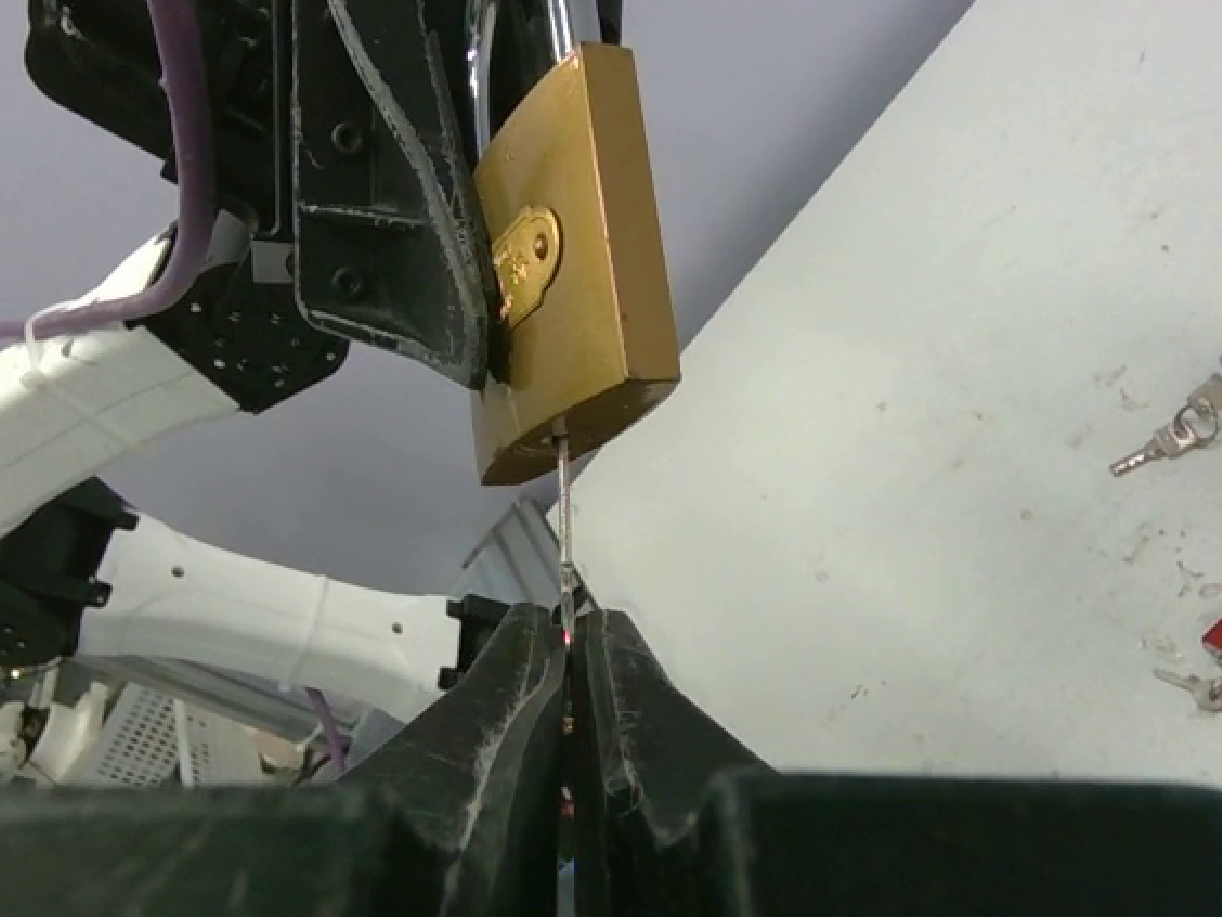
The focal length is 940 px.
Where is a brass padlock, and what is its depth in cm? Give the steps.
Position in the image: (590, 373)
Endpoints: (547, 73), (581, 451)
Apparent span = √((581 - 547)² + (451 - 73)²) = 380 px
True span ≈ 5.7 cm
Depth = focal length · true span / apparent span = 940 · 5.7 / 380 = 14.1 cm
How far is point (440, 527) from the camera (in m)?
0.864
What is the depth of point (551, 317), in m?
0.140
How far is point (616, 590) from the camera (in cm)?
72.0
